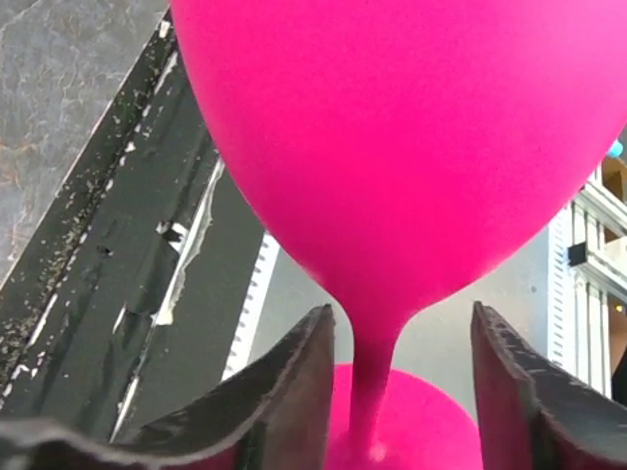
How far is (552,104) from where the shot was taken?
81mm

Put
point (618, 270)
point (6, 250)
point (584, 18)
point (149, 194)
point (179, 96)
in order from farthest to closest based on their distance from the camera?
point (618, 270)
point (179, 96)
point (149, 194)
point (6, 250)
point (584, 18)

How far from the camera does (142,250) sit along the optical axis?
0.406 m

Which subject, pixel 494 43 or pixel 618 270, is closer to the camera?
pixel 494 43

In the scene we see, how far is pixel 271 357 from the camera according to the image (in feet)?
0.354

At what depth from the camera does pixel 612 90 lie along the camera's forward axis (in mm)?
82

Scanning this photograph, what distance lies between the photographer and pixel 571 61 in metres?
0.078

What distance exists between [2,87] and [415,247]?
37.5 centimetres

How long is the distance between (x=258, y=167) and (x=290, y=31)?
0.079 ft

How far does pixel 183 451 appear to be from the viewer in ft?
0.212

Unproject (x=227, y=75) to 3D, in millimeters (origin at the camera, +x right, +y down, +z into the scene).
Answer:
(-12, -24, 89)

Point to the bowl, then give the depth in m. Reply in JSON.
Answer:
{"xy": [424, 104], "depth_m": 0.082}

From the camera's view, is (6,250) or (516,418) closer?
(516,418)

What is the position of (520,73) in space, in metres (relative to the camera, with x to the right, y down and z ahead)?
(0.029, -0.023, 0.078)

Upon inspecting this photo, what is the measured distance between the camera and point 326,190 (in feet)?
0.303

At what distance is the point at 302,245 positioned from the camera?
0.104 meters

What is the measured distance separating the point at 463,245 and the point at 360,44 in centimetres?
3.7

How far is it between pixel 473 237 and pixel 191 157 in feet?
1.238
